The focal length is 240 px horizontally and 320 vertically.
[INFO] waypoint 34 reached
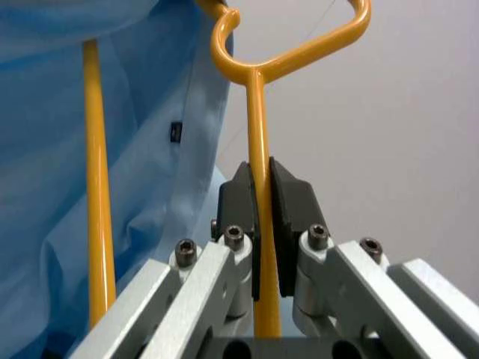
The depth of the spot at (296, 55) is 15 centimeters.
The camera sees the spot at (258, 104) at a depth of 14 centimeters.
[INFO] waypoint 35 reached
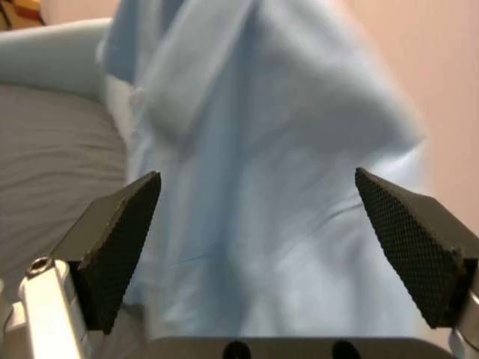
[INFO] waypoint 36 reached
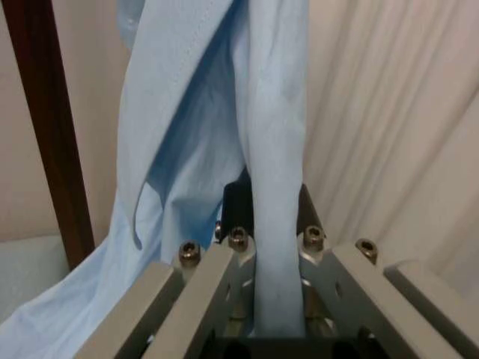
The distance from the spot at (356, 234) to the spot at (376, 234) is 3 centimeters.
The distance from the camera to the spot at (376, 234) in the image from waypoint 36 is 37 centimeters.
